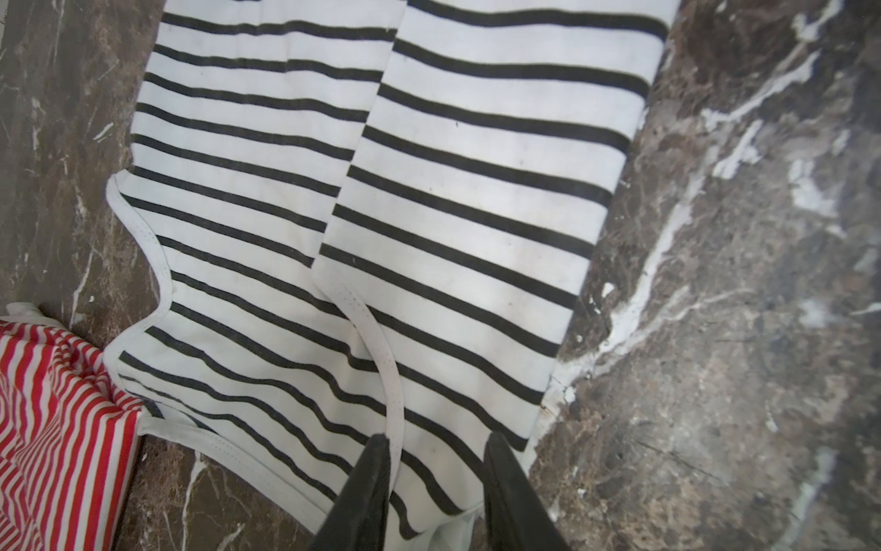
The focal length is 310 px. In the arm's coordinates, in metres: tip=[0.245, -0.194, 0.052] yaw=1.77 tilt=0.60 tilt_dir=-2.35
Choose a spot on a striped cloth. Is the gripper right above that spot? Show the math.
Striped cloth: at (362, 196)
Spot straight below the gripper: (468, 403)
Gap right in the image ≈ -0.051 m
Gap up in the image ≈ 0.089 m
Image right, in the arm's axes = (cos(yaw), sin(yaw)) = (cos(1.77), sin(1.77)) = (-0.198, 0.980)
Image up, in the arm's axes = (-sin(yaw), cos(yaw)) = (-0.980, -0.198)
Move = gap right · image right + gap up · image up = -0.051 · (-0.198, 0.980) + 0.089 · (-0.980, -0.198) = (-0.077, -0.068) m
Target = tip + move = (0.245, -0.194) + (-0.077, -0.068) = (0.168, -0.262) m
Distance to move = √((-0.077)² + (-0.068)²) = 0.103 m
Lined up (within 0.02 m)? 0.103 ≥ 0.02, so no
